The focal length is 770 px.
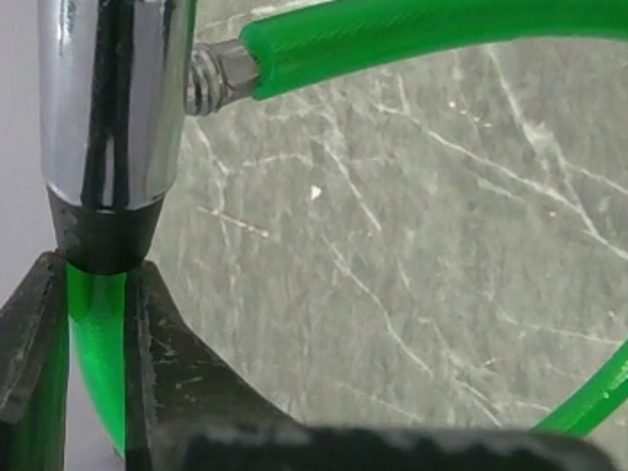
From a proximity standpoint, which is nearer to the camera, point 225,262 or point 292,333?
point 292,333

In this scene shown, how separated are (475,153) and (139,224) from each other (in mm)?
416

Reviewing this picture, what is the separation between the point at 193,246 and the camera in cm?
73.5

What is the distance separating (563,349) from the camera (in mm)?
482

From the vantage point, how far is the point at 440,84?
529 millimetres

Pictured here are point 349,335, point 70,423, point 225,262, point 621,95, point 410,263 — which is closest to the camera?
point 621,95

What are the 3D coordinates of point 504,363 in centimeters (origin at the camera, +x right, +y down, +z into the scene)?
(11.0, 7.7, 50.9)

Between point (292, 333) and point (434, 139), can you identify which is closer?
point (434, 139)

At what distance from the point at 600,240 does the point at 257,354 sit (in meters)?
0.313

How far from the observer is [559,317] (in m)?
0.483

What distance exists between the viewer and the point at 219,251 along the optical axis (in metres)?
0.705

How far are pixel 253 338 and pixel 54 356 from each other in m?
0.581

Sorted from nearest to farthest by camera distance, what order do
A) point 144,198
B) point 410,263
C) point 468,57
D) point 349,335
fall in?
point 144,198, point 468,57, point 410,263, point 349,335

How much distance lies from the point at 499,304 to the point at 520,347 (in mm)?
27

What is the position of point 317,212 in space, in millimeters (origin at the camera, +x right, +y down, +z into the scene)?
(0, -18, 614)

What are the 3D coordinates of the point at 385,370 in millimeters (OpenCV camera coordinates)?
(46, 95, 575)

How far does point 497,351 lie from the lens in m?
0.513

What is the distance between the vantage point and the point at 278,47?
11.9cm

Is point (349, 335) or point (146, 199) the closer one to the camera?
point (146, 199)

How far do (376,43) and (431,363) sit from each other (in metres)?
0.438

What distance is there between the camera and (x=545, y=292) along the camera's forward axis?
488 millimetres

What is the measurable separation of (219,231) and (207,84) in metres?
0.593

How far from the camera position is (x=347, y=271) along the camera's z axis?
595 mm
